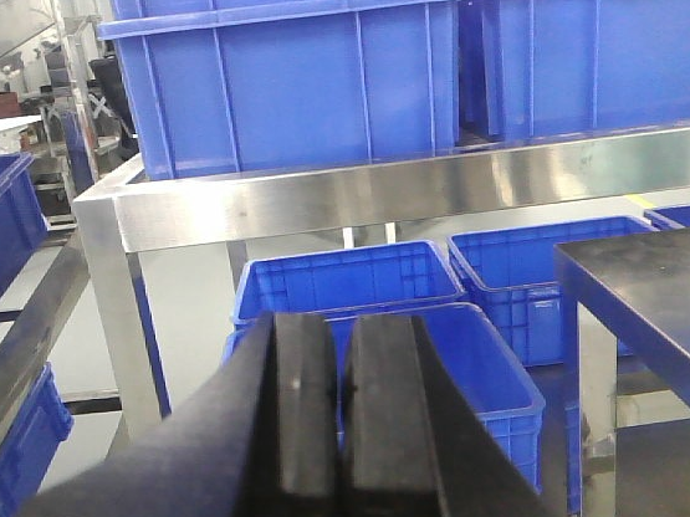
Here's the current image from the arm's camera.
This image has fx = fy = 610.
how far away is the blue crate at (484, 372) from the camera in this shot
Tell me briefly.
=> Its depth is about 1025 mm.
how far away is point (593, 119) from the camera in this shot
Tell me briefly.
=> Its depth is about 646 mm.
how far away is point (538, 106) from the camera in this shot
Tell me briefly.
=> Its depth is about 639 mm.
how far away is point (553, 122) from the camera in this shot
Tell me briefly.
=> Its depth is about 648 mm.
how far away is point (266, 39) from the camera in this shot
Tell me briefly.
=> Its depth is about 577 mm.
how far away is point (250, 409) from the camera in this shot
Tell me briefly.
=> Its depth is about 83 mm.
